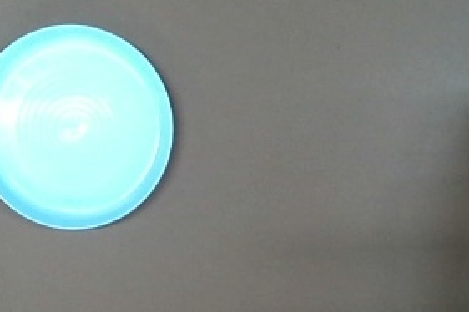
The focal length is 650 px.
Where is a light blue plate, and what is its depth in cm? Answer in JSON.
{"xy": [70, 104], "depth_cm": 60.3}
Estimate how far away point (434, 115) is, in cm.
61.0
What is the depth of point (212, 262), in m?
0.628
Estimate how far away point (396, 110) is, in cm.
60.9
